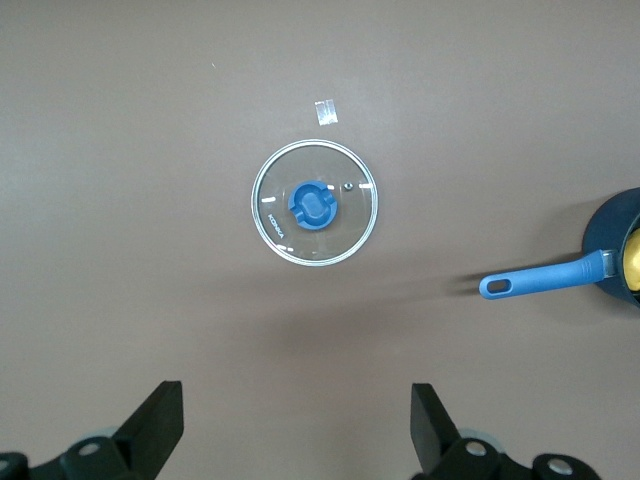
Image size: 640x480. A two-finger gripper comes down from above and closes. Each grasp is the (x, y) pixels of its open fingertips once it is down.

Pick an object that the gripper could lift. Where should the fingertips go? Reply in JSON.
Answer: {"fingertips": [[293, 180], [334, 228]]}

